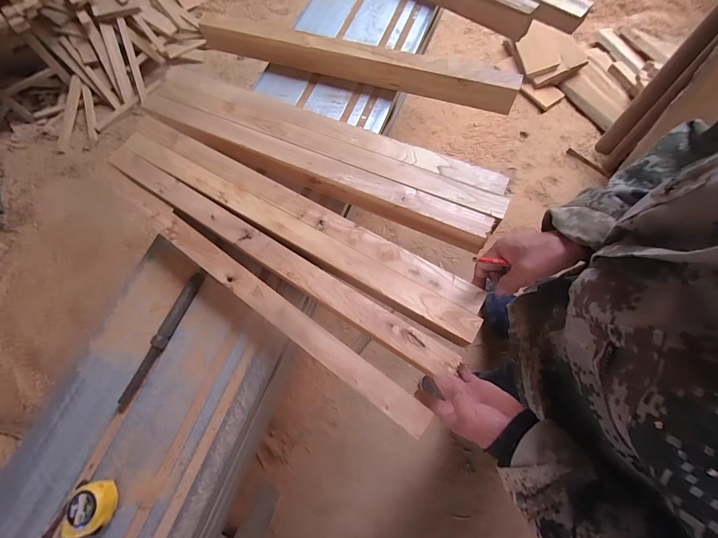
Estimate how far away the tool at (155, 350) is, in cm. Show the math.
Edge pixels: (200, 270), (118, 412)
True span parallel to the image plane ≈ 26.6 cm
Span in pixels = sqrt((200 - 118)^2 + (412 - 270)^2) = 164 px
Focal length ≈ 330 px
Distance = focal length * true span / span in pixels = 330 * 26.6 / 164 = 53.5 cm
